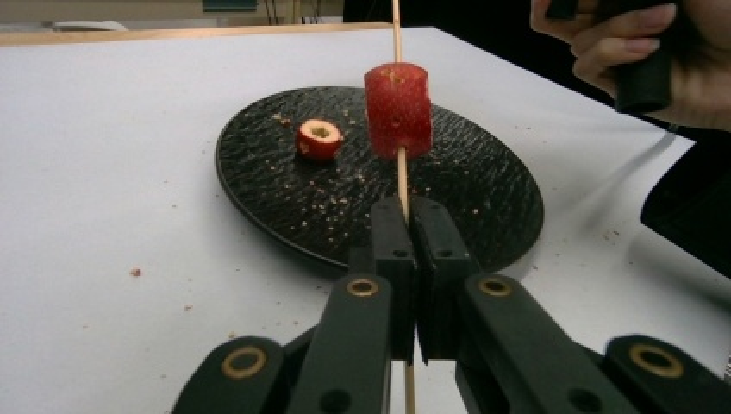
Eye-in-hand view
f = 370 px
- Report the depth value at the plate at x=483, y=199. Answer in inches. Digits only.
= 9.6
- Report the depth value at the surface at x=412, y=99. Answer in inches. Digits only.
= 4.0
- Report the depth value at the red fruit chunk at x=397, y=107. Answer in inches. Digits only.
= 4.0
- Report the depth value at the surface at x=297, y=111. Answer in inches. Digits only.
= 11.1
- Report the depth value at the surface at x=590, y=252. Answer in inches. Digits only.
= 9.5
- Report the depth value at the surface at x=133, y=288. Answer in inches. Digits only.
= 6.4
